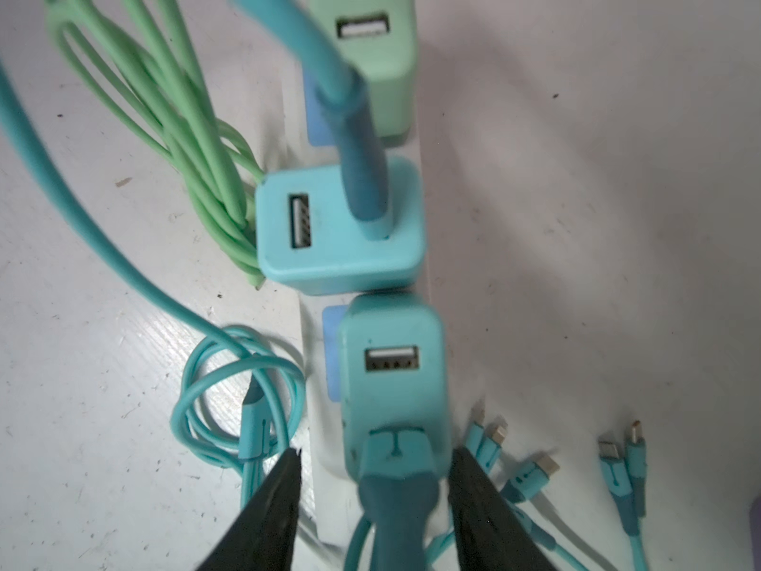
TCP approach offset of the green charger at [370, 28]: 3 cm.
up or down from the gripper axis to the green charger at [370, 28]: Up.
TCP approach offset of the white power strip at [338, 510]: 1 cm.
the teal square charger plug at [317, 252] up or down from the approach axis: Up.
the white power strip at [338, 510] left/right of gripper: Left.
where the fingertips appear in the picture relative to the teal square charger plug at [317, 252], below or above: Below.
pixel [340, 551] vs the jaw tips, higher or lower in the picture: Lower.
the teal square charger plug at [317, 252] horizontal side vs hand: Left.
